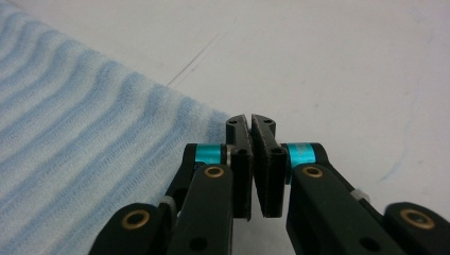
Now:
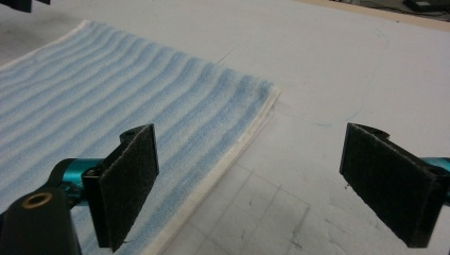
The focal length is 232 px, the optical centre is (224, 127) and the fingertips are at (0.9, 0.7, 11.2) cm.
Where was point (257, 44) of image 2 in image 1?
[243, 35]
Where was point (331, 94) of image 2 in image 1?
[358, 126]
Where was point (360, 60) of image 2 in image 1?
[395, 62]
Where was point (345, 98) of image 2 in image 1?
[379, 134]
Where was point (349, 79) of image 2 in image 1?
[383, 97]
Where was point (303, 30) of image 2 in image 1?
[310, 10]
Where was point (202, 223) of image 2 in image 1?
out of view
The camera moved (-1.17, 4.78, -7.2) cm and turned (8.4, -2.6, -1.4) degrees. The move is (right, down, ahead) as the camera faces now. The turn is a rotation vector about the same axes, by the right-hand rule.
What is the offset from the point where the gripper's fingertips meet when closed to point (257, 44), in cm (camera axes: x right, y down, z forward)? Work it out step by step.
Same point in image 1: (243, 35)
Lens distortion: small
Without the rotation = (243, 35) rotated by (-8.4, 2.6, 1.4) degrees = (254, 73)
Shift in y = 73 − 44 = 29 px
Pixels from centre = 73 − 127 = -54 px
Depth = (focal length × move down − pixels from centre × move ahead) / shift = (232 × 4.78 − (-54) × (-7.2)) / 29 = (1108.96 − 388.8) / 29 = 720.16 / 29 = 24.8 cm
Right of the camera = (x − centre x) × depth / focal length = (257 − 224) × 24.8 / 232 = 3.5 cm
Down from the camera = (y − centre y) × depth / focal length = (44 − 127) × 24.8 / 232 = -8.9 cm
Offset = (right, down, depth) − fingertips = (3.5, -8.9, 24.8) − (0.9, 0.7, 11.2) = (2.6, -9.6, 13.6) cm
Between the fingers? no
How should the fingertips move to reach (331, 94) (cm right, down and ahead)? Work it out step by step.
Same point in image 1: (358, 126)
Lens distortion: small
Without the rotation = (358, 126) rotated by (-8.4, 2.6, 1.4) degrees = (374, 164)
Shift in y = 164 − 94 = 70 px
Pixels from centre = 164 − 127 = 37 px
Depth = (focal length × move down − pixels from centre × move ahead) / shift = (232 × 4.78 − 37 × (-7.2)) / 70 = (1108.96 − (-266.4)) / 70 = 1375.36 / 70 = 19.6 cm
Right of the camera = (x − centre x) × depth / focal length = (331 − 224) × 19.6 / 232 = 9.0 cm
Down from the camera = (y − centre y) × depth / focal length = (94 − 127) × 19.6 / 232 = -2.8 cm
Offset = (right, down, depth) − fingertips = (9.0, -2.8, 19.6) − (0.9, 0.7, 11.2) = (8.1, -3.5, 8.4) cm
Between the fingers? no
